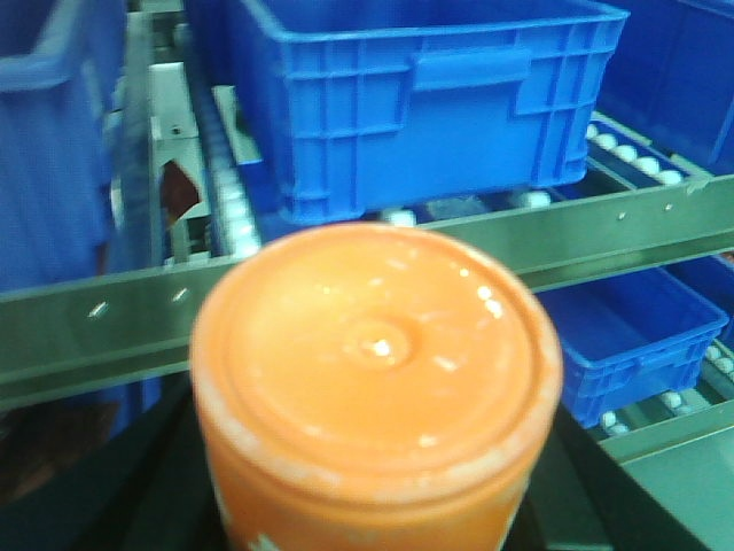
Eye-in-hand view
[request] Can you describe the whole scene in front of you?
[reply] A shiny orange round object, like a cap or the end of a container, is close to me and slightly blurry. Behind it are metal rack rails with rows of white rollers, holding several blue bins on more than one level.
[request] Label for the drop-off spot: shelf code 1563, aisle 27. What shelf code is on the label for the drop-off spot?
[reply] The shelf code is 1563.
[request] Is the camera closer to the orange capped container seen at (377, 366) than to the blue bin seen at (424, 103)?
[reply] Yes
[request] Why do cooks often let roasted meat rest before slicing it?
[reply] Resting helps the meat keep more of its juices when it is cut.
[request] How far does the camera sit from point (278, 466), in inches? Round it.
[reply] Somewhere near 3 in.
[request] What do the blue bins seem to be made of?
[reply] They seem to be made of plastic.
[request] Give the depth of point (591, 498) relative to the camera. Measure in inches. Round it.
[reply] Looks like 3 in.
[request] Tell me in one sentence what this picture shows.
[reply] It shows a glossy orange round-topped object held up close in front of a roller rack with blue bins.
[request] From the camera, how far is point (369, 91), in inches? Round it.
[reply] Point (369, 91) sits about 19 in away.
